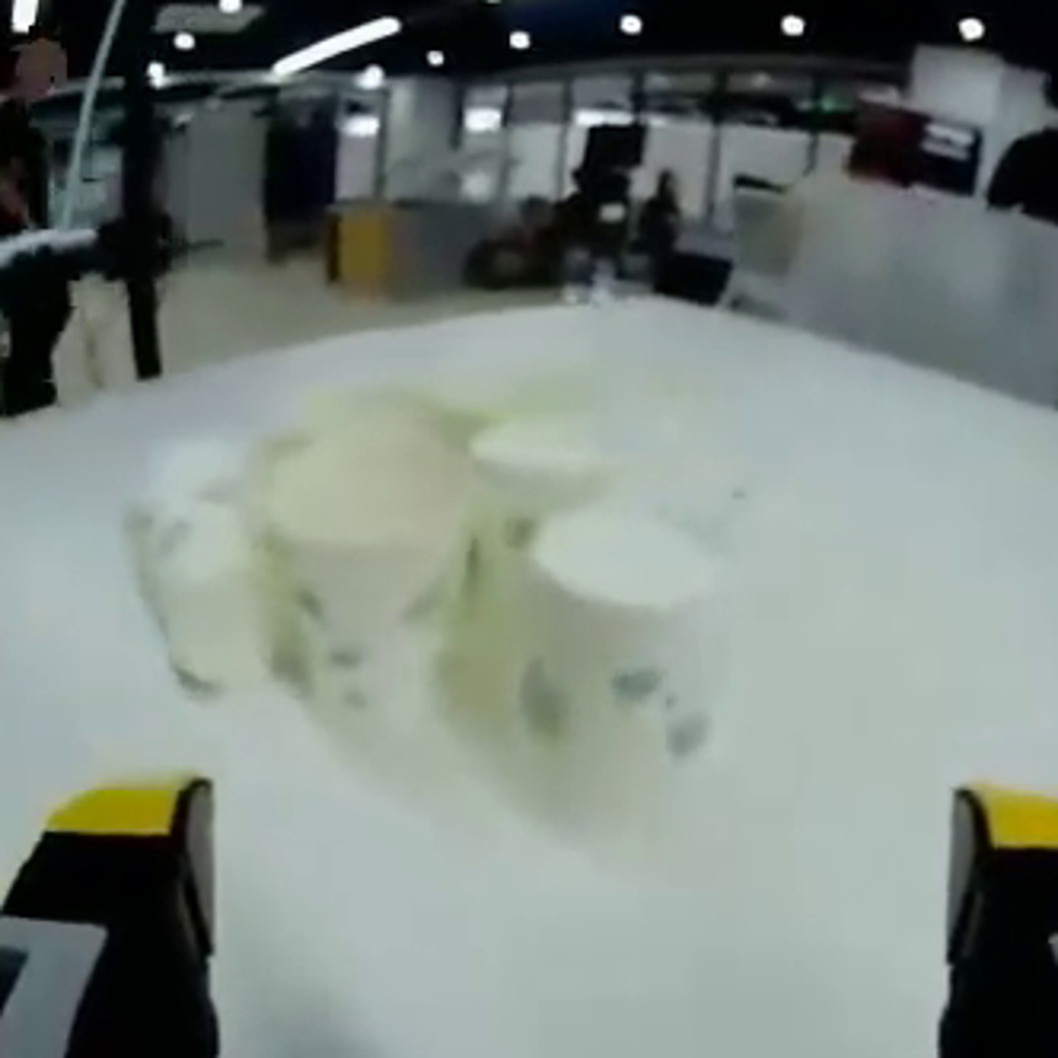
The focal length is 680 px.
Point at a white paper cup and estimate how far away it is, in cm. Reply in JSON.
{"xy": [619, 651], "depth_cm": 15.9}
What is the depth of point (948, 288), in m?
0.827
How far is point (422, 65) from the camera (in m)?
4.772
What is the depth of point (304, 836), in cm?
17.2
